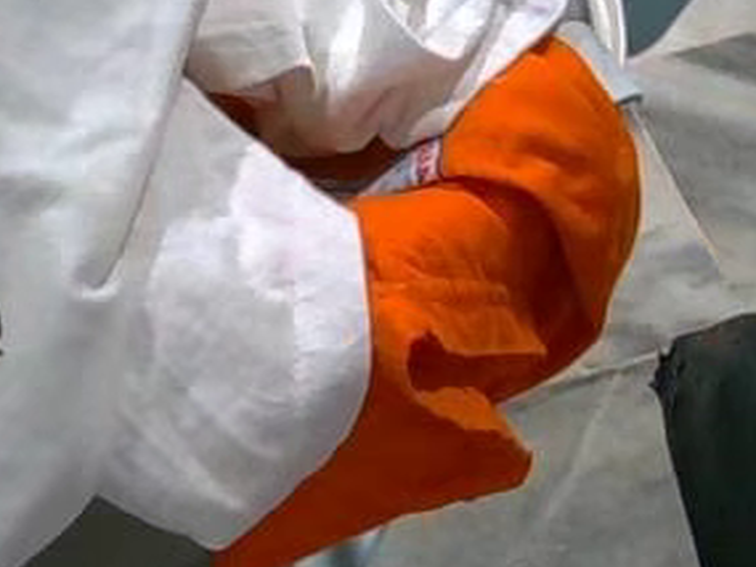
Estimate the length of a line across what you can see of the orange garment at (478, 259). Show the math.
Real size ≈ 15.5 cm
Endpoints: (377, 525), (562, 40)
Apparent size = √((562 - 377)² + (525 - 40)²) = 519 px
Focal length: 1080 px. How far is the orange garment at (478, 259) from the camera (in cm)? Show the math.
Distance = focal length × real size / apparent size = 1080 × 15.5 / 519 = 32.3 cm
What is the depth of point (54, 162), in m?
0.25
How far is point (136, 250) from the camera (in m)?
0.25
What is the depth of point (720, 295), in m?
1.05
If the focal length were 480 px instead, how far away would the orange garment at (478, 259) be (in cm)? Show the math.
Distance = focal length × real size / apparent size = 480 × 15.5 / 519 = 14.3 cm
